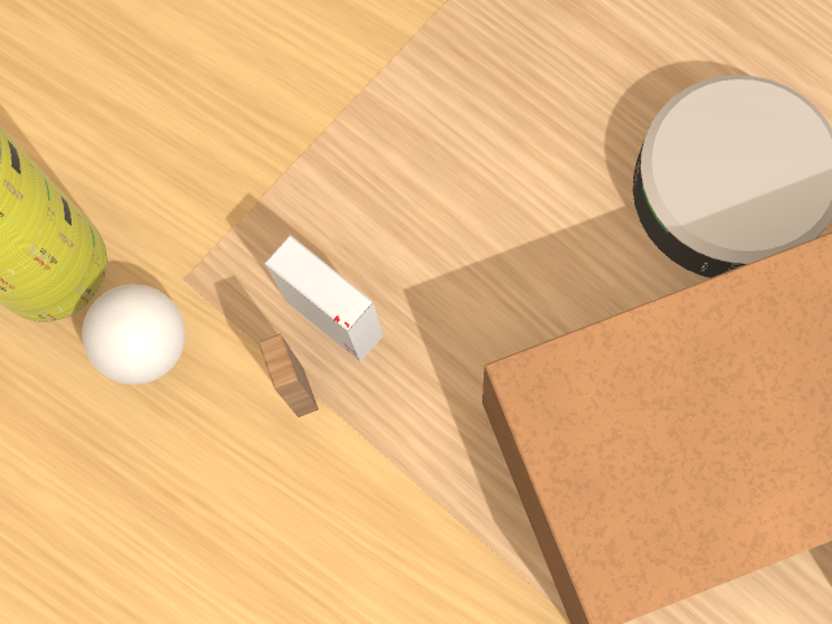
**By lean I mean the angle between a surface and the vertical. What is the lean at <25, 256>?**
0 degrees

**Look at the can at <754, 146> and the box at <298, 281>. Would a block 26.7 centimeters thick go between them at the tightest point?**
no

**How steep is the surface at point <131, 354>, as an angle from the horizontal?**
39 degrees

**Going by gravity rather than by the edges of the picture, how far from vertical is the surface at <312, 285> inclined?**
90 degrees

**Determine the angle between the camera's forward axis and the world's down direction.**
15 degrees

